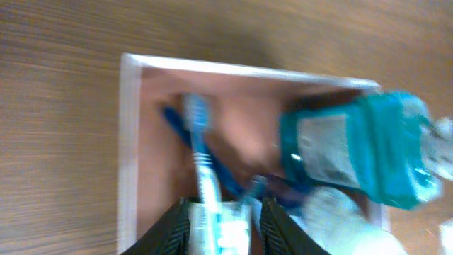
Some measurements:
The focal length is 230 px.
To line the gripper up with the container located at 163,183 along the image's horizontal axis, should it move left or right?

left

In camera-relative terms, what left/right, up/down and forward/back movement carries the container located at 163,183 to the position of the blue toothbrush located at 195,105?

3.1 cm right, 7.3 cm up, 0.0 cm back

